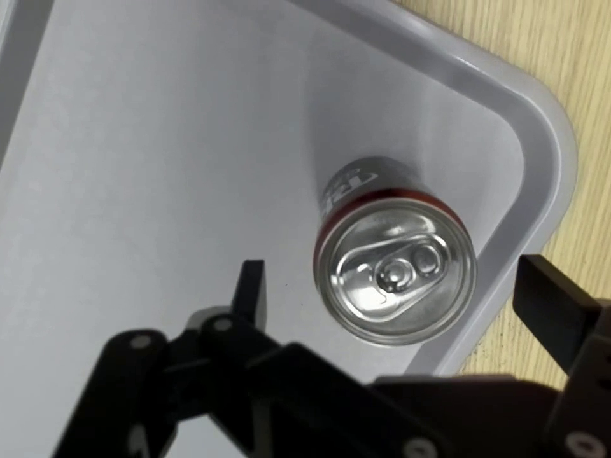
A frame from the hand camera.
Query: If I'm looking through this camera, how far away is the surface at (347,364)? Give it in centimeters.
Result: approx. 28.6 cm
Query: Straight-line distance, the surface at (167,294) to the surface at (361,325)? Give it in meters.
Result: approx. 0.157 m
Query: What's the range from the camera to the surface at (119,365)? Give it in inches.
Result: approx. 3.8 in
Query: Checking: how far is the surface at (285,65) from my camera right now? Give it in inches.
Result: approx. 9.5 in
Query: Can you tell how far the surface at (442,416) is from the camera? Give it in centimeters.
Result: approx. 8.4 cm
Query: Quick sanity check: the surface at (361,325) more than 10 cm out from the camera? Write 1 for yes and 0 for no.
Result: 1
